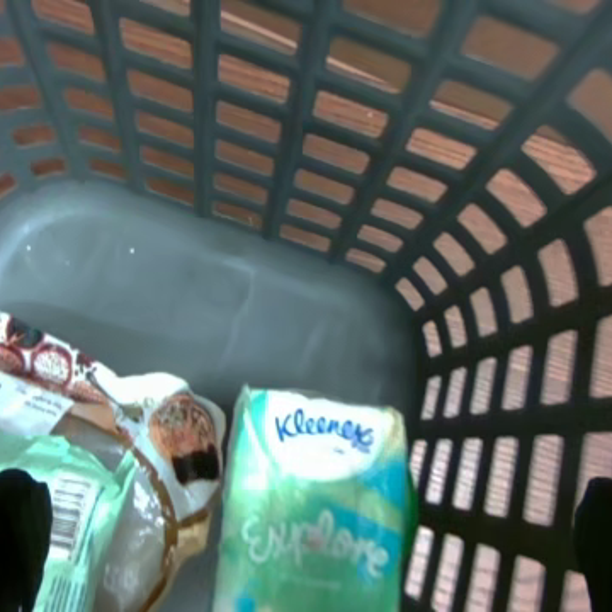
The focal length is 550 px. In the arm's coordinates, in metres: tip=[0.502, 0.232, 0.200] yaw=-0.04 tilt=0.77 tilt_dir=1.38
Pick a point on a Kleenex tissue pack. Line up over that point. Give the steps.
Kleenex tissue pack: at (320, 517)
Where the gripper would land: (268, 494)
Offset right in the picture ~ 0.014 m
Offset up in the picture ~ -0.006 m
Picture right, in the arm's axes = (cos(yaw), sin(yaw)) = (cos(-0.04), sin(-0.04)) = (0.999, -0.040)
Picture up, in the arm's axes = (-sin(yaw), cos(yaw)) = (0.040, 0.999)
Move = offset right * picture right + offset up * picture up = 0.014 * (0.999, -0.040) + (-0.006) * (0.040, 0.999) = (0.014, -0.007) m
Target = tip + move = (0.502, 0.232) + (0.014, -0.007) = (0.516, 0.225) m
Length of the move = sqrt(0.014**2 + (-0.007)**2) = 0.016 m
Lined up before moving (within 0.02 m)? 0.016 < 0.02, so yes
